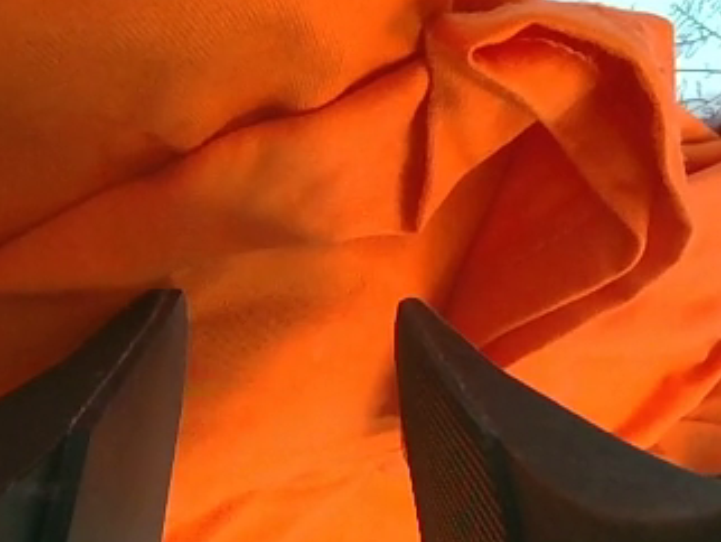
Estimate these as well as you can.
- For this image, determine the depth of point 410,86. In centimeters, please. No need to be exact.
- Close to 14 cm.
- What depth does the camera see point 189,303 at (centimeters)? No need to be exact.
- About 14 cm from the camera.
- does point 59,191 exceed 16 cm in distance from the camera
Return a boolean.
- false
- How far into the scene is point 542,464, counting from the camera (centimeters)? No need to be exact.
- 8 cm or so.
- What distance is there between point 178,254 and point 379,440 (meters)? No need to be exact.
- About 0.09 m.
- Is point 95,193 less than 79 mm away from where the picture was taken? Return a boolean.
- false
